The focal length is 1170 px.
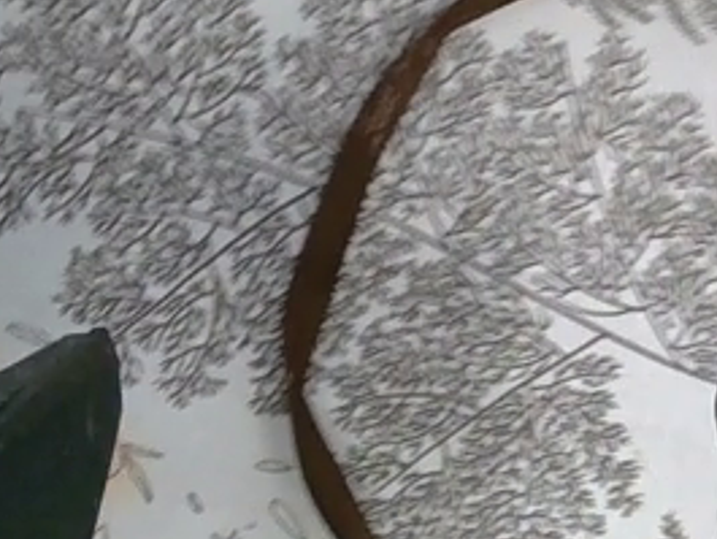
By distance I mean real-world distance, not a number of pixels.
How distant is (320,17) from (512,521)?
9.6 centimetres

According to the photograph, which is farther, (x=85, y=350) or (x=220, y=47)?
(x=220, y=47)

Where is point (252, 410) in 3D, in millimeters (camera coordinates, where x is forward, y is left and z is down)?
(199, 17, 24)

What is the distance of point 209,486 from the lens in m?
0.197

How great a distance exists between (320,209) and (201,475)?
0.049 metres

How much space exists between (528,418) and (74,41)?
103 millimetres

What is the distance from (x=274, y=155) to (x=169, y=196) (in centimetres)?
1.9

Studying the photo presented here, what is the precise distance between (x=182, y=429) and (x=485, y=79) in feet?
0.267

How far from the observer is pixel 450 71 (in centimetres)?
20.8

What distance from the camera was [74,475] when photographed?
135 mm

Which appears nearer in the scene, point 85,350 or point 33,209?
point 85,350

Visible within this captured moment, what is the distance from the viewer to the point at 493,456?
21.1 cm

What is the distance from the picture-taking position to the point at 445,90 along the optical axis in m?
0.208

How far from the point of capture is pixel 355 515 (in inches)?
8.02

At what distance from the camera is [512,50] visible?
0.211 metres

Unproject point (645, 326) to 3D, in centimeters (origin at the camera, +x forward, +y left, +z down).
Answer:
(21.9, -5.5, 1.1)

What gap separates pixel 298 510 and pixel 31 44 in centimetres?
8.9

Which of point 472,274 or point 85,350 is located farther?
point 472,274

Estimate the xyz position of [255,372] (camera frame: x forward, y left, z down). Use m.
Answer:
(0.199, 0.017, 0.017)

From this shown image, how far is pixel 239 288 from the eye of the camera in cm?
19.8

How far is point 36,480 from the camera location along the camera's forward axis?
0.401ft
